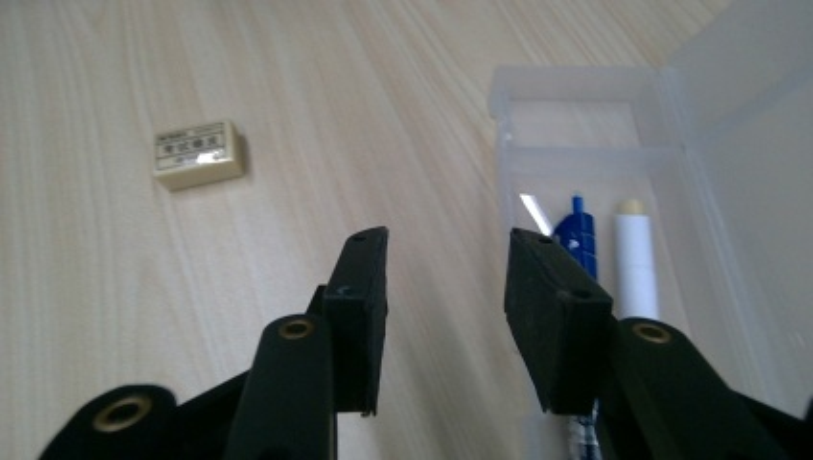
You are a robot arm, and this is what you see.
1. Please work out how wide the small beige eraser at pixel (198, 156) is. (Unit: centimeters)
Something like 2.4 centimeters.
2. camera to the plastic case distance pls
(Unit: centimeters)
Depth: 16.6 centimeters.
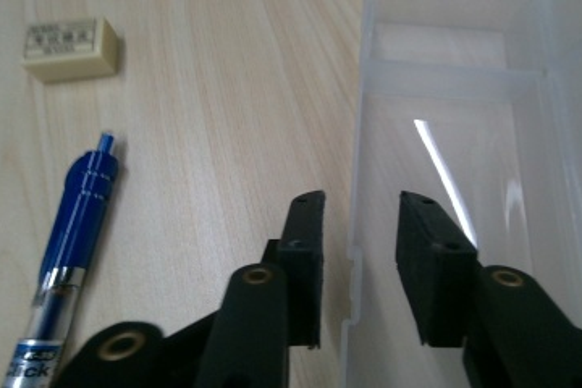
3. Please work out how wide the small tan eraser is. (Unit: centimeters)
Something like 2.4 centimeters.
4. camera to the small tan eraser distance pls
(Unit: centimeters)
Depth: 14.4 centimeters.
